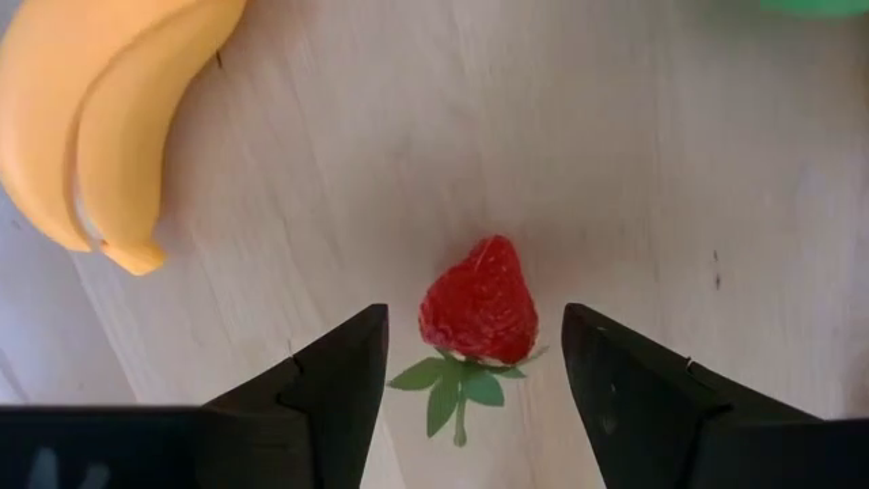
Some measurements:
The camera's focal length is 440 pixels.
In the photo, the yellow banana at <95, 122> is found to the left of the gripper.
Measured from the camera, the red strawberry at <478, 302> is 4.0 inches away.
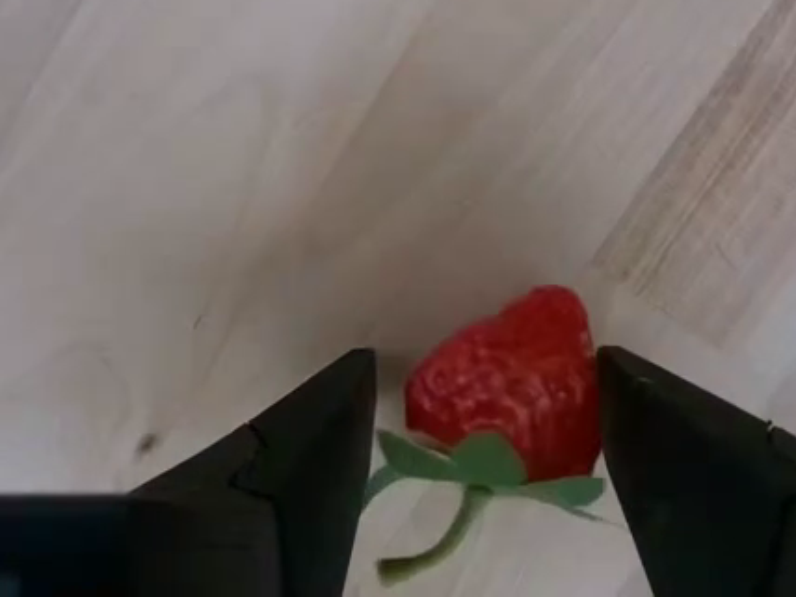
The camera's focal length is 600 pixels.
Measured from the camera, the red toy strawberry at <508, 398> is 3.5 inches away.
